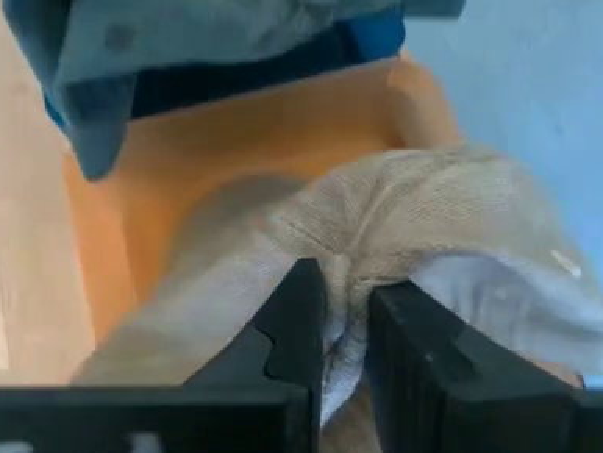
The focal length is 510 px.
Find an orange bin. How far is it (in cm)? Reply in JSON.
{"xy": [294, 128], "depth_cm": 28.7}
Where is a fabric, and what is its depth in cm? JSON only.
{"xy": [436, 219], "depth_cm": 10.0}
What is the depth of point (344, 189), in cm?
11.1
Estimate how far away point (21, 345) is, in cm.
26.2
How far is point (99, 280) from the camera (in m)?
0.241
